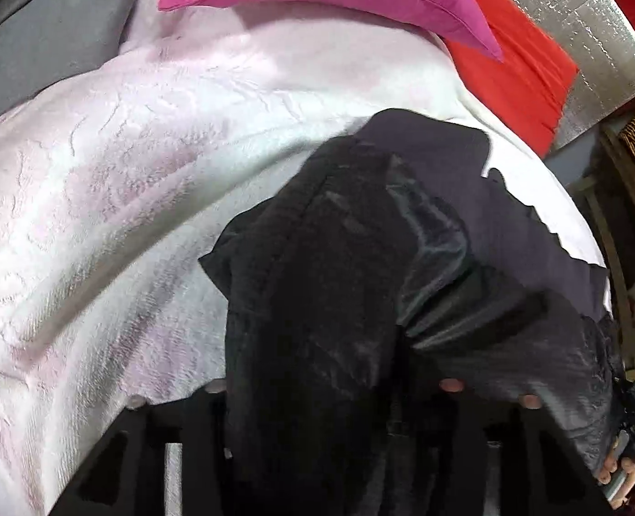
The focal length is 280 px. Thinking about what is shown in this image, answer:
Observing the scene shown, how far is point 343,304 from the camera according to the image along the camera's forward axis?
0.094 m

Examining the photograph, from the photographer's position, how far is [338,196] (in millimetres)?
114

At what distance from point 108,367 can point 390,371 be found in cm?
11.8

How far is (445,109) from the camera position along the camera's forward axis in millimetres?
286

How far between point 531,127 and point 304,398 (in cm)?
71.7

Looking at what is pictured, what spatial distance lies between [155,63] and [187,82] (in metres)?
0.057

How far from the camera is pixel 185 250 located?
0.412ft

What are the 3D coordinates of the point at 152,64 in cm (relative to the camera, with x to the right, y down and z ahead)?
(-15.8, -18.2, 18.2)

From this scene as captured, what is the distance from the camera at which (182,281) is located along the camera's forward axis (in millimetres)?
120

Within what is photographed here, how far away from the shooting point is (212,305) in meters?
0.121

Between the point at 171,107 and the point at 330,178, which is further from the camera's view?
the point at 171,107

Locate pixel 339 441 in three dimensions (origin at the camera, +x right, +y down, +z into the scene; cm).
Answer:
(0.6, 5.7, 7.3)

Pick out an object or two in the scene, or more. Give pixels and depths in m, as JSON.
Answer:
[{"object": "bed", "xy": [100, 202], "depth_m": 0.117}, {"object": "dark garment", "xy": [328, 313], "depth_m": 0.091}]

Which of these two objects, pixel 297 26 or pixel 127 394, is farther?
pixel 297 26

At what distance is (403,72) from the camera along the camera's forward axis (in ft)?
0.834

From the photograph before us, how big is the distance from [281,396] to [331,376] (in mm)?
17

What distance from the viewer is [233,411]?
0.242ft

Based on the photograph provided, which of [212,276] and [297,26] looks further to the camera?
[297,26]
